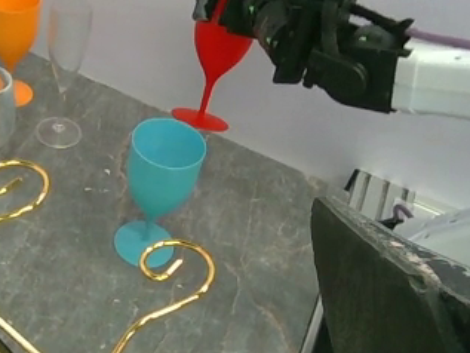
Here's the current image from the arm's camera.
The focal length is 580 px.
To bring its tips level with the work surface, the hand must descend 44.0 centimetres.
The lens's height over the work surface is 54.6 centimetres.
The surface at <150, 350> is 0.0 centimetres above the work surface.
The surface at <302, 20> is 33.7 centimetres above the work surface.
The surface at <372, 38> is 34.3 centimetres above the work surface.
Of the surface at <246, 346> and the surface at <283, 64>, the surface at <283, 64> is higher.
